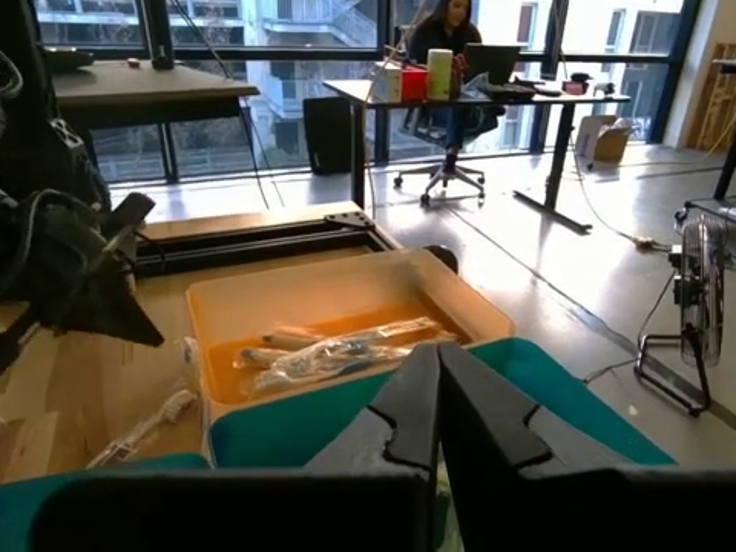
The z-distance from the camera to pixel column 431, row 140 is 312.5 cm.
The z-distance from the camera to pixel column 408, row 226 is 301.3 cm.
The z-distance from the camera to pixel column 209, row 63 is 318.9 cm.
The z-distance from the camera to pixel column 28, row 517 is 27.8 cm.
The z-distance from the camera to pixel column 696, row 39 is 415.9 cm.
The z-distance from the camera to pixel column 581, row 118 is 417.8 cm.
